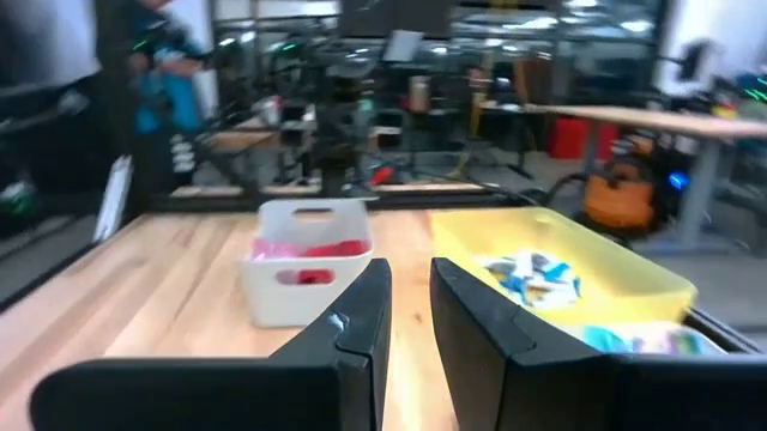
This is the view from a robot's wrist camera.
The distance from the fingertips to the white bin located at (x=283, y=304) is 31 centimetres.
